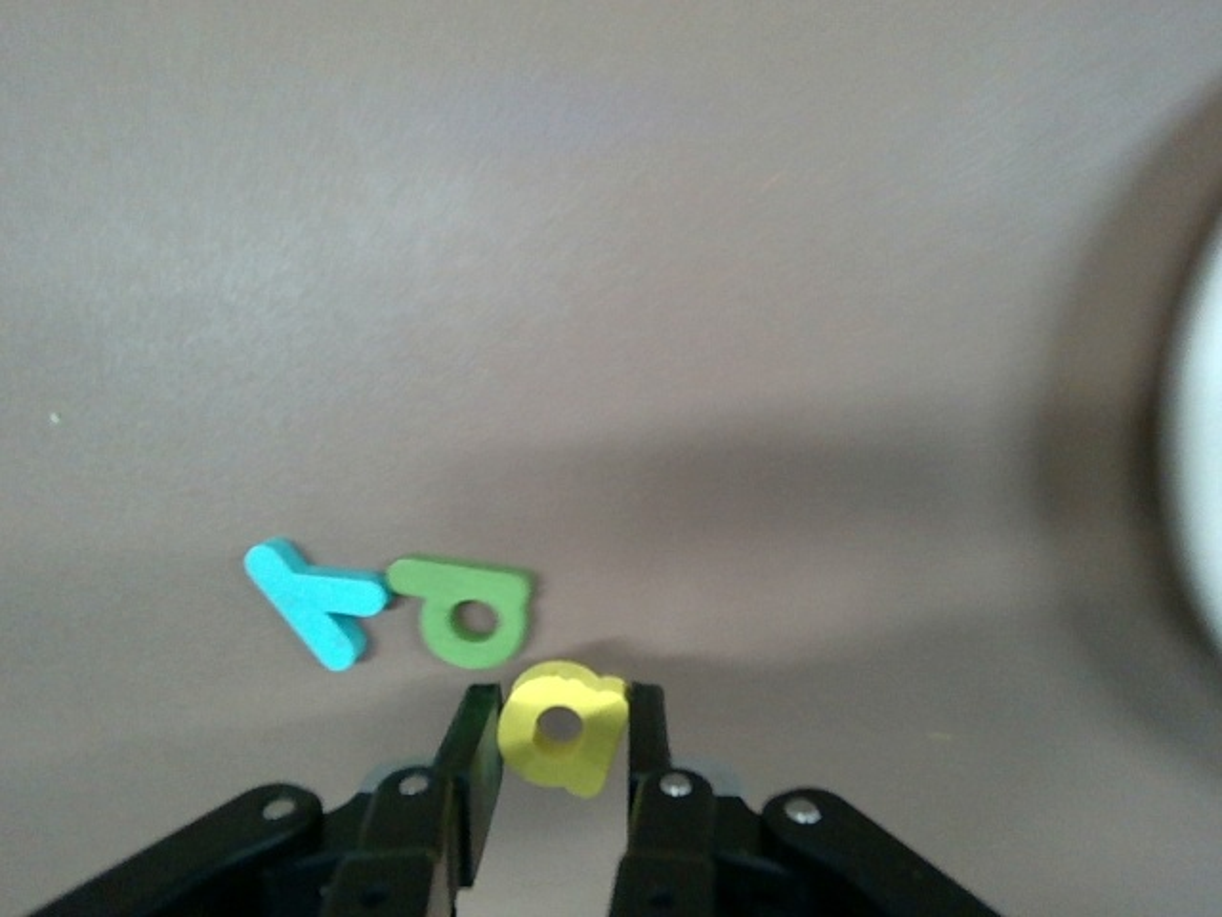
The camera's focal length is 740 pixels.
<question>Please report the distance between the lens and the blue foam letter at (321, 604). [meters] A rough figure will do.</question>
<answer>approximately 0.17 m</answer>
